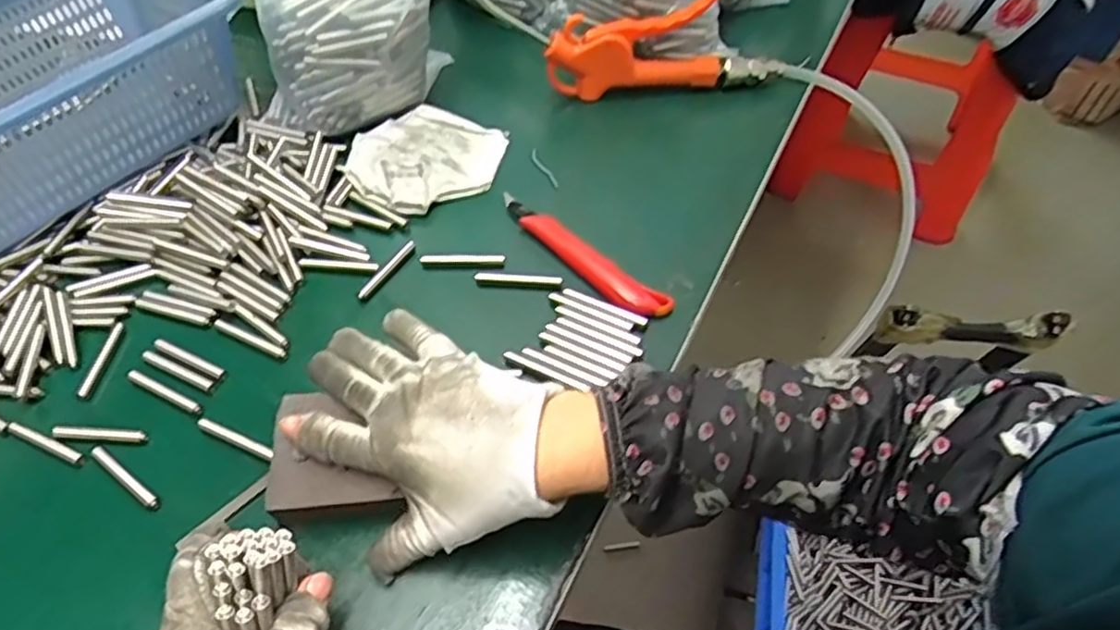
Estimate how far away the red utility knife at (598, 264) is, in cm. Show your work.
Opposite edges: (504, 203), (668, 315)
True span across the view ~ 13.5 cm
Apparent span = sqrt((668 - 504)**2 + (315 - 203)**2) = 199 px
Focal length ~ 690 px
Depth = focal length * true span / apparent span = 690 * 13.5 / 199 = 46.8 cm
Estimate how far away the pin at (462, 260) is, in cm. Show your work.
Opposite edges: (419, 260), (505, 260)
True span across the view ~ 6.0 cm
Apparent span = 505 - 419 = 86 px
Depth = focal length * true span / apparent span = 690 * 6.0 / 86 = 48.1 cm
